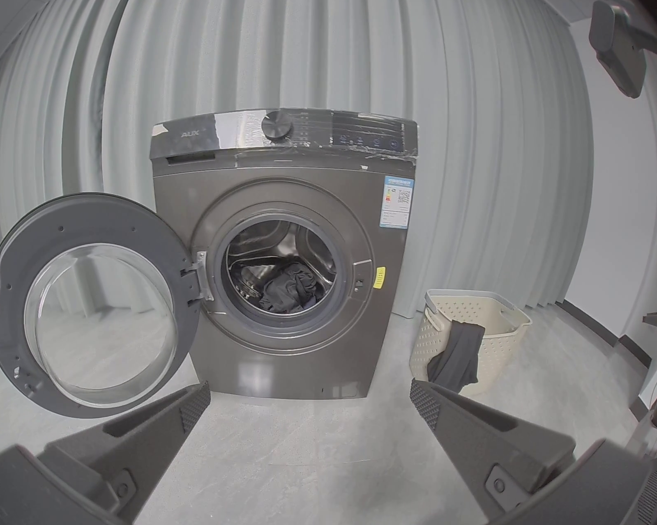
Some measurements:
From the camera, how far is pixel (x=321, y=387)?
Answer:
around 62.7 centimeters
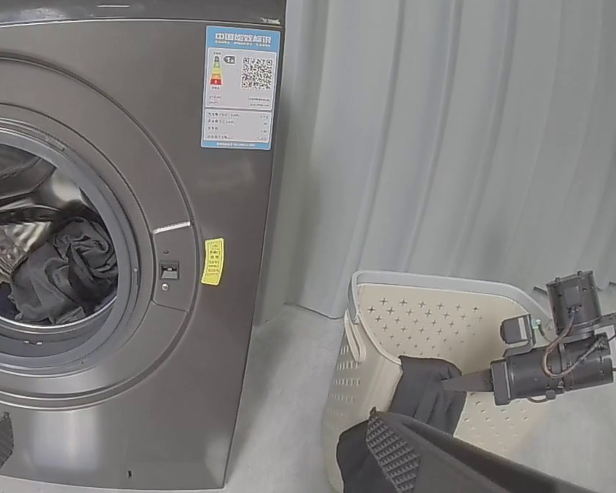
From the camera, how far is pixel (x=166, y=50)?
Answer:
around 28.6 centimeters
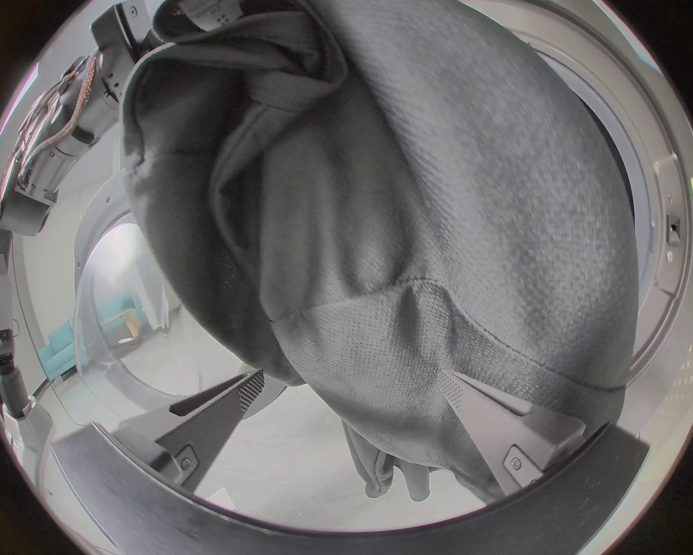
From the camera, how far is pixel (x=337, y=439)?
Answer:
around 39.4 centimeters
